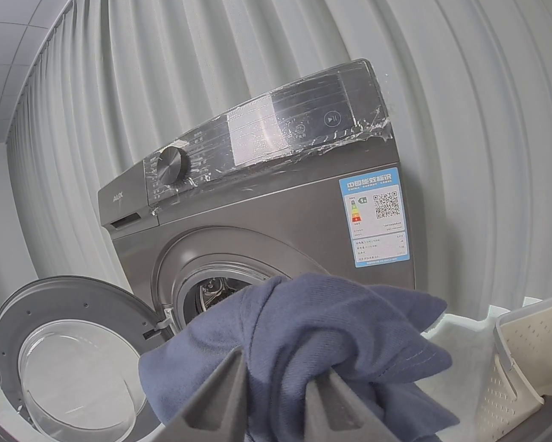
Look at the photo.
Q1. If I'm looking through this camera, how far away is pixel 446,191?
1) 35.7 cm
2) 70.1 cm
A1. 2)

Q2. Depth estimate for pixel 154,390, please.
1) 15.5 cm
2) 9.3 cm
A2. 2)

Q3. Work out how far pixel 285,152 is from the camera's viewpoint.
1) 43.7 cm
2) 25.3 cm
A3. 2)

